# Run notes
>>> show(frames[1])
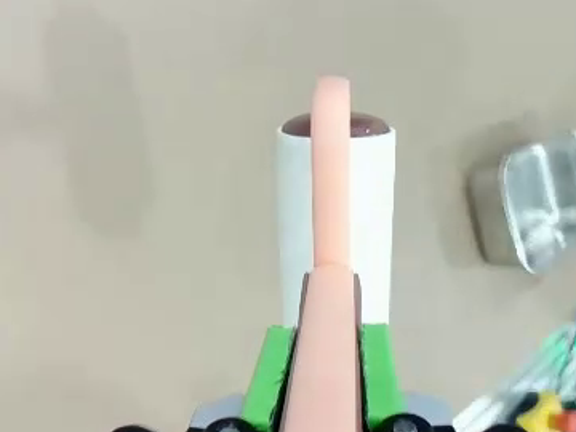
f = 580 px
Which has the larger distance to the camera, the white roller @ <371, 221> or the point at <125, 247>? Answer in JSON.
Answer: {"answer": "point at <125, 247>"}
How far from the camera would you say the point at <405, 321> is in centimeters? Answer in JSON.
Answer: {"answer_cm": 52.3}
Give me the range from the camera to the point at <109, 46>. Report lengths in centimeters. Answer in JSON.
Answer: {"answer_cm": 37.9}
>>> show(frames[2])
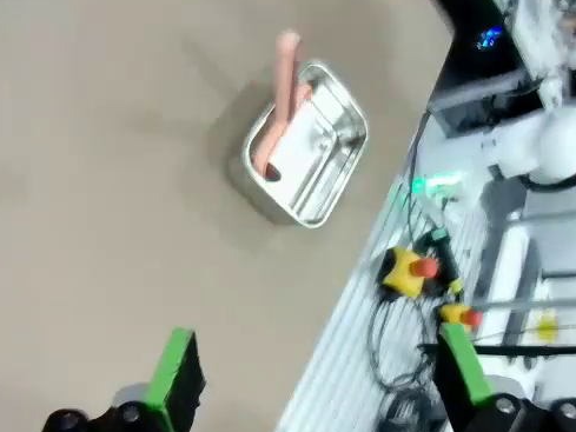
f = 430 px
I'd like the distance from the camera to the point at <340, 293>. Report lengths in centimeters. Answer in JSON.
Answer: {"answer_cm": 54.9}
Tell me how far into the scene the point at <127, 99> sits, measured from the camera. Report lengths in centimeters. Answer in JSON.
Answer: {"answer_cm": 39.7}
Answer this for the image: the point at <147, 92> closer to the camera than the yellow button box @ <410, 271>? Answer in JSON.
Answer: {"answer": true}
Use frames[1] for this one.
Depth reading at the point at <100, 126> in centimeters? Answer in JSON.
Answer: {"answer_cm": 37.5}
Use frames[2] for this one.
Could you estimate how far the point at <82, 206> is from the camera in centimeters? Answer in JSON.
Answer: {"answer_cm": 35.9}
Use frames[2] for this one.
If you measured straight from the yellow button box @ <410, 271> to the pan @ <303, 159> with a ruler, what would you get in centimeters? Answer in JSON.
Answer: {"answer_cm": 38.1}
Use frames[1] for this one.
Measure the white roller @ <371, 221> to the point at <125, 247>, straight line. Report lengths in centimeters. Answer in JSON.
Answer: {"answer_cm": 23.3}
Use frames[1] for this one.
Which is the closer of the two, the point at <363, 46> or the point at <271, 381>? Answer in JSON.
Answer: {"answer": "point at <271, 381>"}
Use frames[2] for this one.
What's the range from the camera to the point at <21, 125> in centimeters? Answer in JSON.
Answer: {"answer_cm": 32.8}
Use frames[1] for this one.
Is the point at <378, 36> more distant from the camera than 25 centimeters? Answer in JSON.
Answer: {"answer": true}
